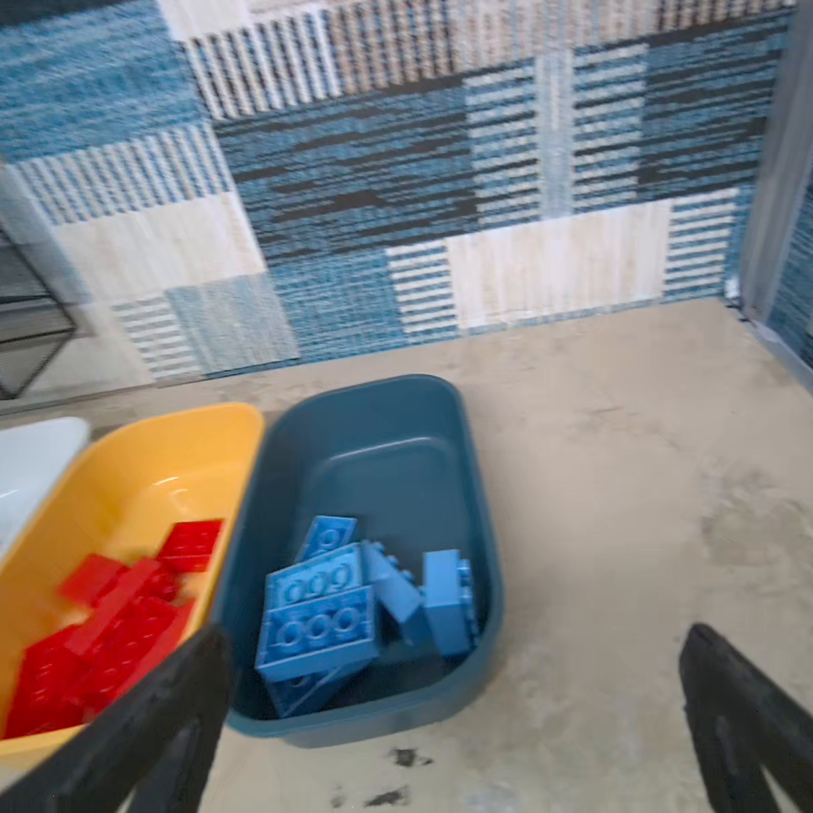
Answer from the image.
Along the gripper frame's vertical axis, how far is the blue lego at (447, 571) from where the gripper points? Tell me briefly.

The gripper should go 109 millimetres down.

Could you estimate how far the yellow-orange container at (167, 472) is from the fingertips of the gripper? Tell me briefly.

It's 434 millimetres.

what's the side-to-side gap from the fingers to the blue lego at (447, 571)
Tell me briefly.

6 millimetres to the left or so.

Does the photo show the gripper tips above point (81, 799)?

Yes.

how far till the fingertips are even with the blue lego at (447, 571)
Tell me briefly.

Roughly 132 millimetres.

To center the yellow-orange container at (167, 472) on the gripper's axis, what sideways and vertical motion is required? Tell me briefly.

Shift 276 millimetres to the left and 160 millimetres down.

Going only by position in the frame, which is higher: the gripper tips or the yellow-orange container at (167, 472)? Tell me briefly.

The yellow-orange container at (167, 472) is higher in the frame.

